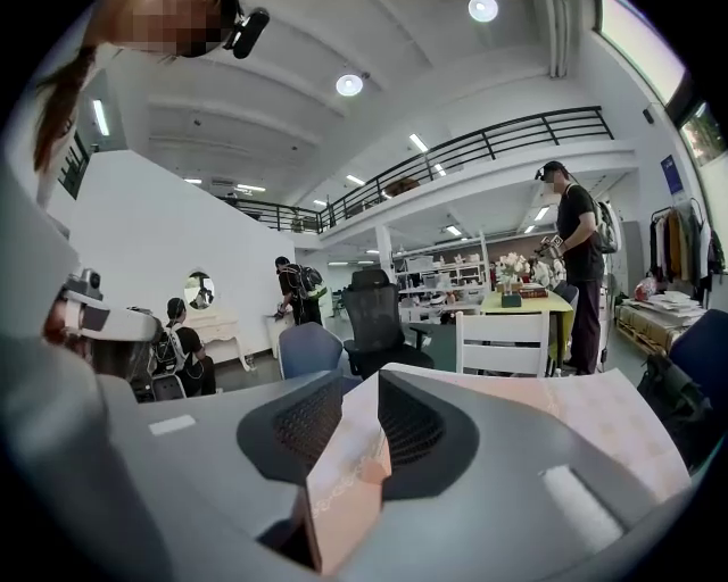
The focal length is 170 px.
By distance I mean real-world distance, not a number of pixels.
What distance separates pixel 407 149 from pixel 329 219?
143.58 inches

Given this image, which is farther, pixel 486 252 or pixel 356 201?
pixel 356 201

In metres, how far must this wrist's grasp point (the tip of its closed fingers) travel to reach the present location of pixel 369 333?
1.36

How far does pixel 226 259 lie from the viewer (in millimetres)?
2343

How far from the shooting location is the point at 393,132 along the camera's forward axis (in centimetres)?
355.2

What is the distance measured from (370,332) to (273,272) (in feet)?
7.77

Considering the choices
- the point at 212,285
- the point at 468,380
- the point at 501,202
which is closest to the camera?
the point at 468,380

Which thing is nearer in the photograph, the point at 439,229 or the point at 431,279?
the point at 431,279

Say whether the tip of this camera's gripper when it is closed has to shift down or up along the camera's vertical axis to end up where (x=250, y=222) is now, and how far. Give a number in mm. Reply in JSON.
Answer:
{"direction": "up", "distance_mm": 1243}

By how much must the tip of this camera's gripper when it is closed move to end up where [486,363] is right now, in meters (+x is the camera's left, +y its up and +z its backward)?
(-0.519, -0.259, -0.477)

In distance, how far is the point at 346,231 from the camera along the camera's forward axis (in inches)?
180.26

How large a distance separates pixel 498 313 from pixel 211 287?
3430 millimetres

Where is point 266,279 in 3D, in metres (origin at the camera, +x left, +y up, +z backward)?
(1.696, 0.153, -2.823)

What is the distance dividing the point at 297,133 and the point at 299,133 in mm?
71

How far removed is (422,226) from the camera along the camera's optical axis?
4767mm

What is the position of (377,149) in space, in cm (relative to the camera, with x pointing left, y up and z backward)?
(-48.9, 453.1, -471.6)

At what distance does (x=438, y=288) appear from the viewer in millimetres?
3216

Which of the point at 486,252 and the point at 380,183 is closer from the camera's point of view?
the point at 486,252

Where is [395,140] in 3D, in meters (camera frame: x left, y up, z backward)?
(-1.040, 4.629, -4.359)

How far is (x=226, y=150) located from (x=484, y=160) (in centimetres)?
720.5

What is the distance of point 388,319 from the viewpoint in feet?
4.82

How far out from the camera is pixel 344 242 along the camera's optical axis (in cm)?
523.0

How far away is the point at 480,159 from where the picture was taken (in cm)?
257.1

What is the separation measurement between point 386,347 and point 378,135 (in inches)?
206.75

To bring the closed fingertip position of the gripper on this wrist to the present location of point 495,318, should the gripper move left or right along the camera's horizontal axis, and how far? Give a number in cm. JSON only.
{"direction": "right", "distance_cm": 52.0}

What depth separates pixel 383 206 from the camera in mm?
3579

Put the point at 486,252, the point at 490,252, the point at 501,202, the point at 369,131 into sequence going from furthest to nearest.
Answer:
1. the point at 490,252
2. the point at 369,131
3. the point at 501,202
4. the point at 486,252
